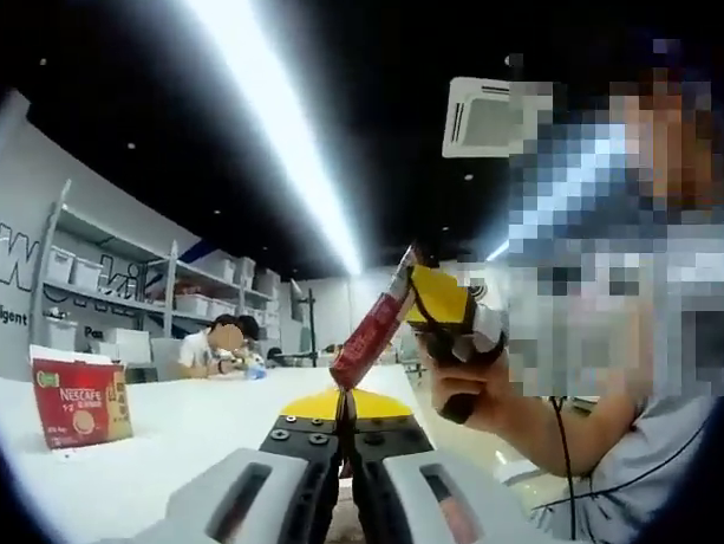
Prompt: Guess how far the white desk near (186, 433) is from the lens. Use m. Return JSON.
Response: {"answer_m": 0.39}

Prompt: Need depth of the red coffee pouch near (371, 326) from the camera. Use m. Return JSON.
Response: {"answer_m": 0.14}

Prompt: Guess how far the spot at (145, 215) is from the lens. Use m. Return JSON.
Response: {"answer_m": 2.19}

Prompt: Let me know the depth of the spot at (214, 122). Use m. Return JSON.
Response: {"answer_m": 1.60}

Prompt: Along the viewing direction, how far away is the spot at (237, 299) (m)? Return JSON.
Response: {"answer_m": 3.52}

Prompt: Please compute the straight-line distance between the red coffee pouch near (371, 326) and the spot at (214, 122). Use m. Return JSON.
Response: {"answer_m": 2.36}

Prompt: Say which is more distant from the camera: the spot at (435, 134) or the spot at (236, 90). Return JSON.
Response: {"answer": "spot at (435, 134)"}

